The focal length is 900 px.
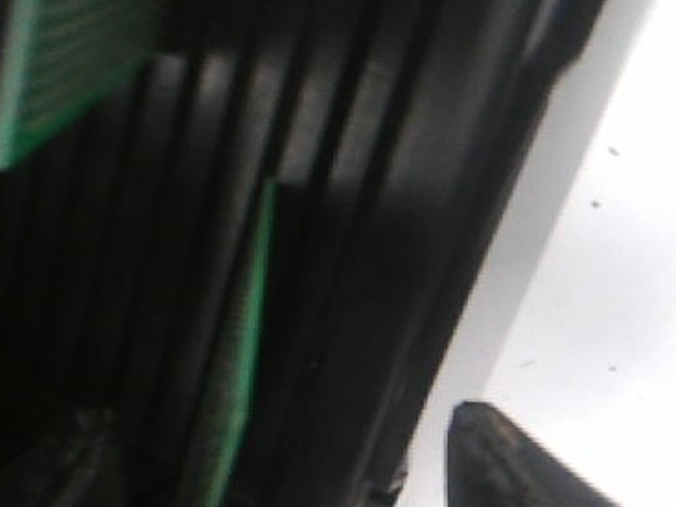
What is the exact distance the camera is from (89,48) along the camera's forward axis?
0.117 metres

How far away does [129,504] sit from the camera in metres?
0.175

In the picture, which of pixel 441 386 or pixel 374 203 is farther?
pixel 441 386

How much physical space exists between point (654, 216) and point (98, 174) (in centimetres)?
10.1

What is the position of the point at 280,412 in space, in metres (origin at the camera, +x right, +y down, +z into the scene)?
(-0.010, 0.029, 0.165)

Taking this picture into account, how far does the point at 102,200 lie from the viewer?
168mm

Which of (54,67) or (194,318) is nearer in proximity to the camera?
(54,67)

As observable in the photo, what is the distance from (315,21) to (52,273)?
72mm

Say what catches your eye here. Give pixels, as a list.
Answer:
- green circuit board [223,467]

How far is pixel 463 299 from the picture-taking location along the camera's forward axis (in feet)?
0.519

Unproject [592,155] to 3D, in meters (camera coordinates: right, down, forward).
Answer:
(0.045, -0.017, 0.166)

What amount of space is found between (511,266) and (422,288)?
2.9 centimetres

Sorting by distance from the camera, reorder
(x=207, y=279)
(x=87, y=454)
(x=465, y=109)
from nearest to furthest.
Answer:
(x=87, y=454) < (x=465, y=109) < (x=207, y=279)

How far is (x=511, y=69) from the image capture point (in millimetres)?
138

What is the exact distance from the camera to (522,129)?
0.478ft

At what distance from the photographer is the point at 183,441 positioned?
17.2 centimetres

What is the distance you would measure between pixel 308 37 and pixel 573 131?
5.2 cm

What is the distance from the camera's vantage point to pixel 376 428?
0.523 feet
